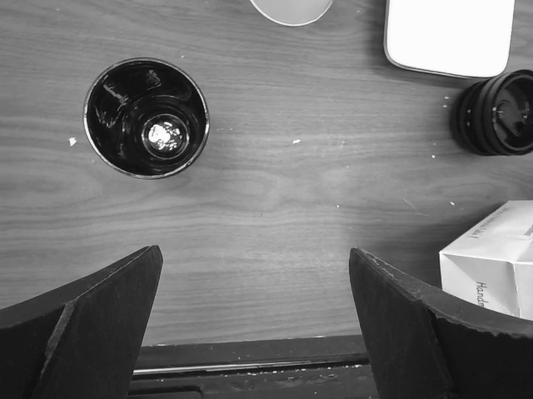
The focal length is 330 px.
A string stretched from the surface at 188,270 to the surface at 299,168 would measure 17 centimetres.
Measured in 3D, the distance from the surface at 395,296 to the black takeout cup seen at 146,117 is 29 centimetres.
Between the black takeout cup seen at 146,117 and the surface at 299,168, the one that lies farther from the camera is the surface at 299,168.
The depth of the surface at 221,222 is 35 centimetres.
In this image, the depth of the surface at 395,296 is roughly 10 centimetres.
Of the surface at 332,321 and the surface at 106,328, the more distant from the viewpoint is the surface at 332,321.
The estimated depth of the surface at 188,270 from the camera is 35 centimetres.
